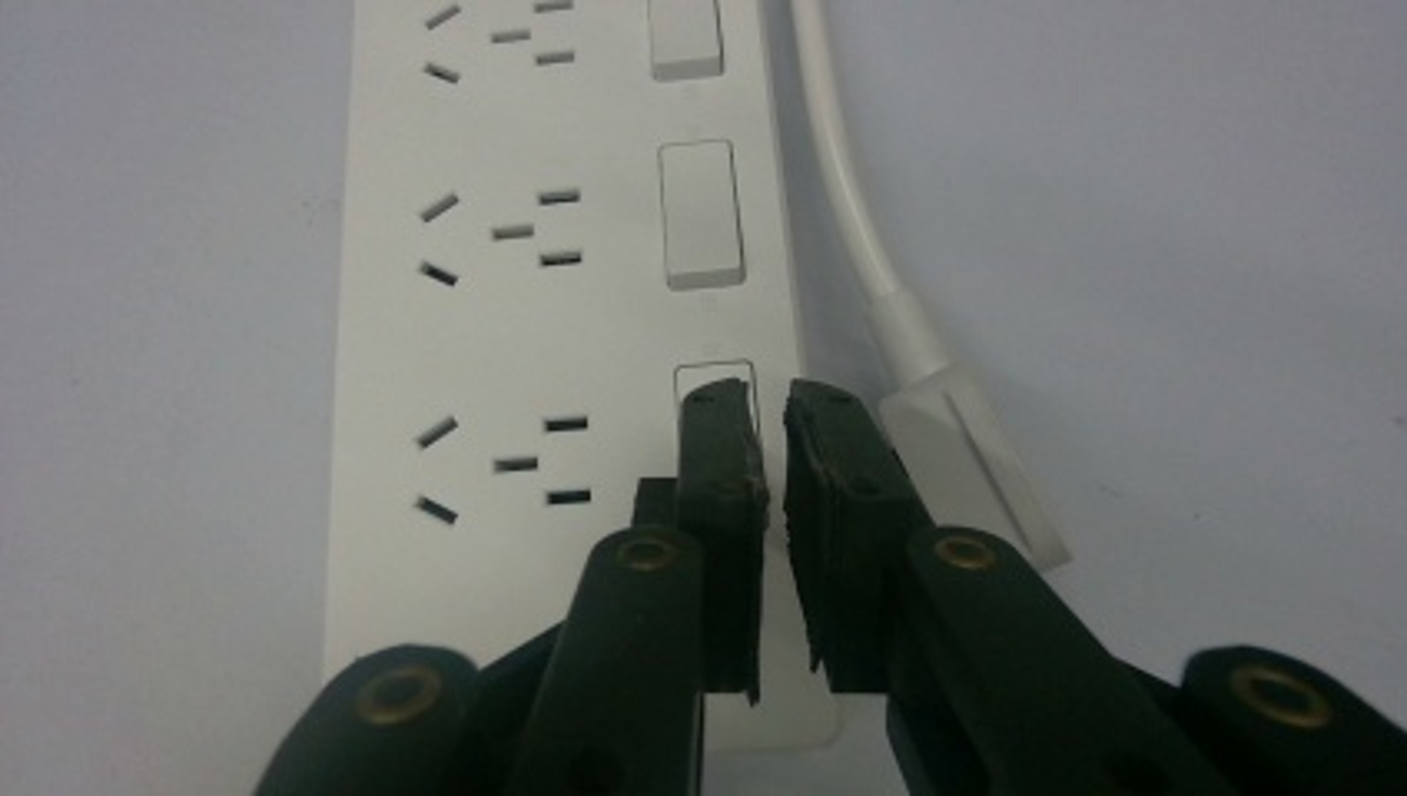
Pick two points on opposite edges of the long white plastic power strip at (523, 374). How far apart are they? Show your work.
Real span ≈ 8.3 cm
Opposite edges: (340, 374), (798, 374)
Span in pixels = 798 - 340 = 458 px
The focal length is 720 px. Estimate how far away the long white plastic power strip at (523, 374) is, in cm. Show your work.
Distance = focal length · real span / span in pixels = 720 · 8.3 / 458 = 13.0 cm
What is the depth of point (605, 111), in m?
0.140
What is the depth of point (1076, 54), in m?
0.162
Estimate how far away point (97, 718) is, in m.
0.144
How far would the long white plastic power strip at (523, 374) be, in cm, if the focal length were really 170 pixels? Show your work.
Distance = focal length · real span / span in pixels = 170 · 8.3 / 458 = 3.1 cm
